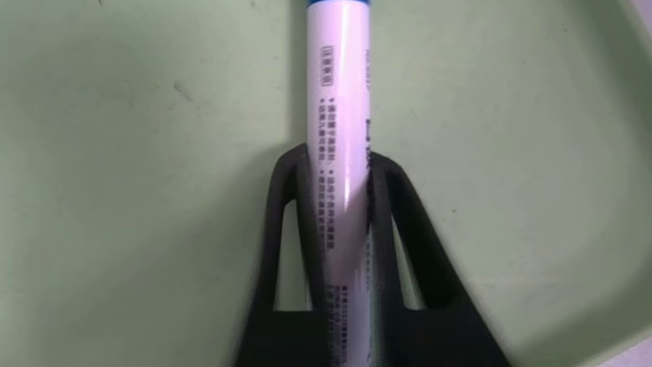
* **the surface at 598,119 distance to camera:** 12.9 cm
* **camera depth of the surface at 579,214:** 13.0 cm
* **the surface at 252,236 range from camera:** 12.7 cm
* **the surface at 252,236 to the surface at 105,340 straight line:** 5.0 cm
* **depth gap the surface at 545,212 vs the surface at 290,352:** 3.6 cm
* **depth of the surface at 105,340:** 12.6 cm
